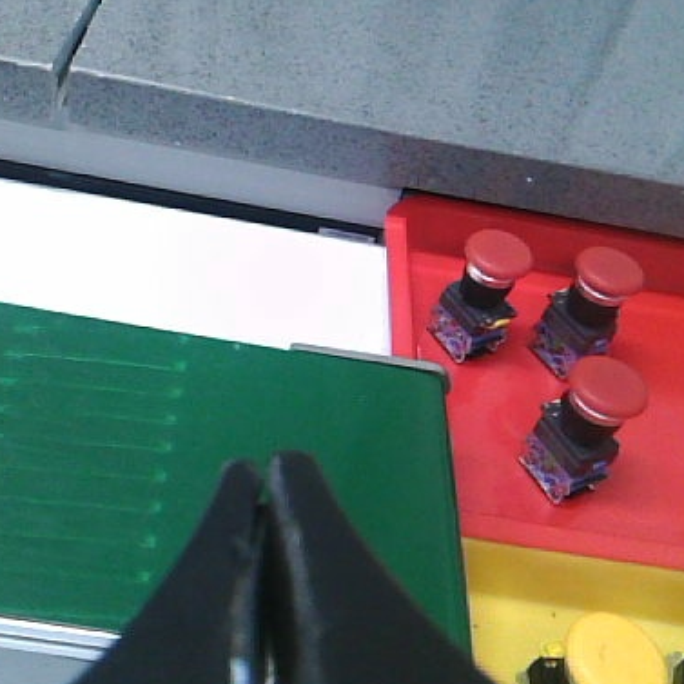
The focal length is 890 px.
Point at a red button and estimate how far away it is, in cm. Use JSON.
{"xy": [610, 390], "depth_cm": 42.8}
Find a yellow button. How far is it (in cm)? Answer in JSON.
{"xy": [617, 672], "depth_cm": 32.7}
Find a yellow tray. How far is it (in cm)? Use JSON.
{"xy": [528, 594], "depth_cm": 42.4}
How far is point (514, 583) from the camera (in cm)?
42.2
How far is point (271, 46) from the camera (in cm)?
58.3
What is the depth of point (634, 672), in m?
0.328
